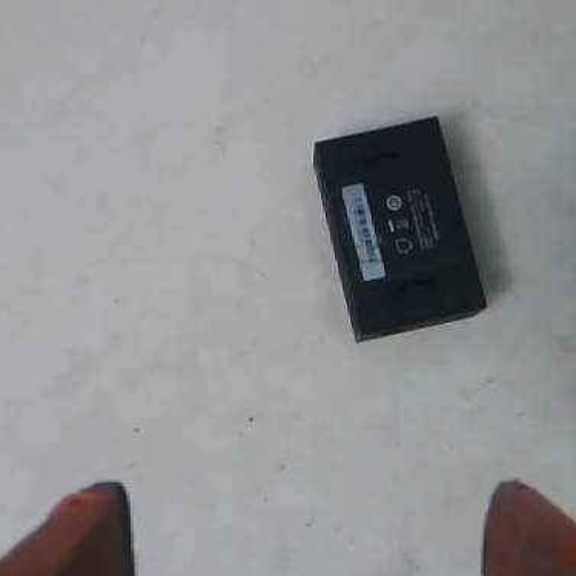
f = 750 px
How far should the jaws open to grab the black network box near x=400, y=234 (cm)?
5.4

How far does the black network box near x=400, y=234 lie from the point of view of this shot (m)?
0.304

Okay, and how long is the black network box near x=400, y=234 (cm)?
8.3

